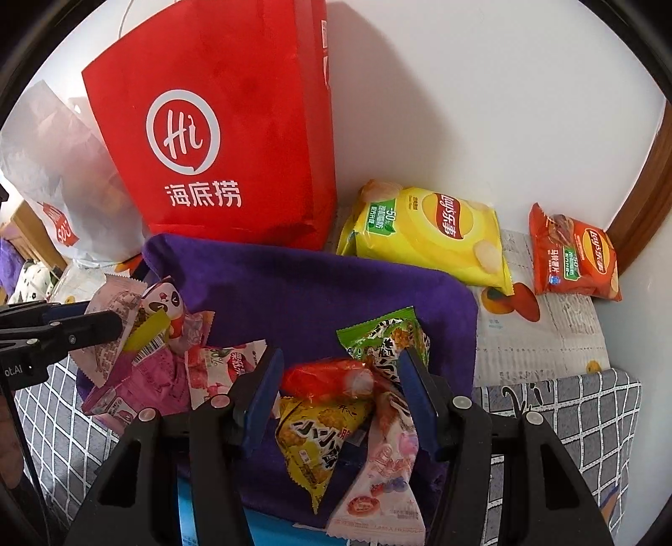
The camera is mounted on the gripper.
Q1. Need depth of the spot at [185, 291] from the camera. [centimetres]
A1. 24.3 centimetres.

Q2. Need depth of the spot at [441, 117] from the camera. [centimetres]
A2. 21.7 centimetres.

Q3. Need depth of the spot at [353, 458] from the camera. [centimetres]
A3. 14.6 centimetres.

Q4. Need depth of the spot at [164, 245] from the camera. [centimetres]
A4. 24.7 centimetres.

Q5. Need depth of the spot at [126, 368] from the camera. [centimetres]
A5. 11.9 centimetres.

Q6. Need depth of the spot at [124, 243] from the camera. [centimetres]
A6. 25.9 centimetres.

